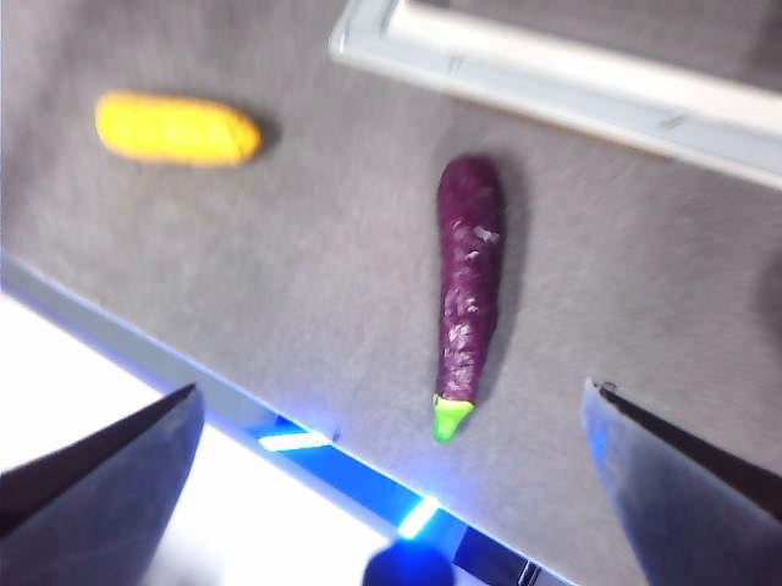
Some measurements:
If the corn were picked up and set down at the eggplant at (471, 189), which way would it have moved across the image: left or right?
right
Would a 10 centimetres gap between the fingers be wide enough for the corn?
yes
